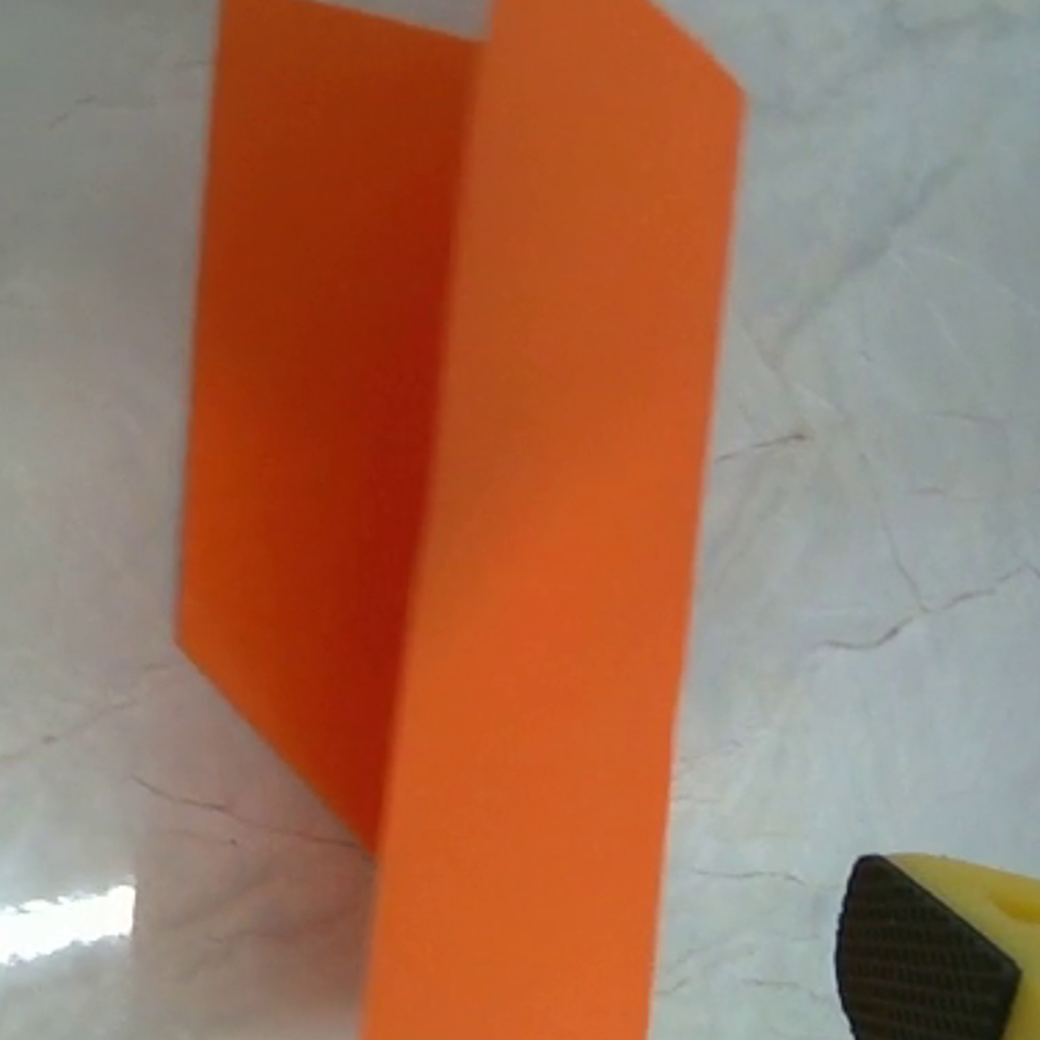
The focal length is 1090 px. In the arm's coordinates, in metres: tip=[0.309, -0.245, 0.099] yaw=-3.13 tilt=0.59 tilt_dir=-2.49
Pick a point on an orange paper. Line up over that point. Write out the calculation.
Orange paper: pixel (434, 202)
Going straight down, the gripper lands at: (147, 686)
Gap right in the picture ~ 0.047 m
Gap up in the picture ~ 0.072 m
Picture right, in the arm's axes = (cos(yaw), sin(yaw)) = (cos(-3.13), sin(-3.13)) = (-1.000, -0.012)
Picture up, in the arm's axes = (-sin(yaw), cos(yaw)) = (0.012, -1.000)
Move = gap right * picture right + gap up * picture up = 0.047 * (-1.000, -0.012) + 0.072 * (0.012, -1.000) = (-0.046, -0.073) m
Goal = tip + move = (0.309, -0.245) + (-0.046, -0.073) = (0.263, -0.318) m
Distance to move = sqrt((-0.046)**2 + (-0.073)**2) = 0.086 m
Lined up to begin with (within 0.02 m)? 0.086 >= 0.02, so no
